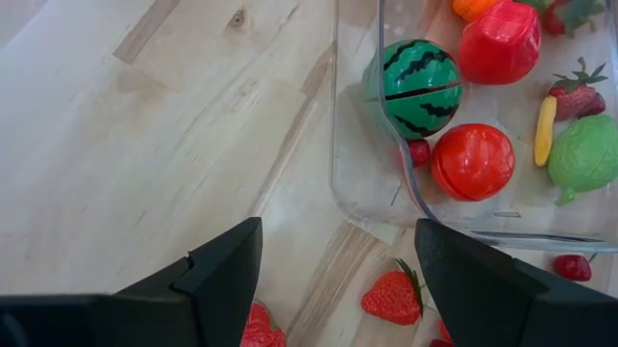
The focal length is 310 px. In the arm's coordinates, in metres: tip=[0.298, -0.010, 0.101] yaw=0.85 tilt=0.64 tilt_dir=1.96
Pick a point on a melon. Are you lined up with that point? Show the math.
Melon: at (413, 87)
Spot straight below the gripper: (279, 237)
Gap right in the picture ≈ 0.065 m
Gap up in the picture ≈ 0.085 m
Picture right, in the arm's axes = (cos(yaw), sin(yaw)) = (cos(0.85), sin(0.85)) = (0.660, 0.751)
Picture up, in the arm's axes = (-sin(yaw), cos(yaw)) = (-0.751, 0.660)
Move = gap right * picture right + gap up * picture up = 0.065 * (0.660, 0.751) + 0.085 * (-0.751, 0.660) = (-0.021, 0.105) m
New position = tip + move = (0.298, -0.010) + (-0.021, 0.105) = (0.277, 0.095) m
Distance to move = sqrt((-0.021)^2 + 0.105^2) = 0.107 m
Lined up (within 0.02 m)? 0.107 >= 0.02, so no
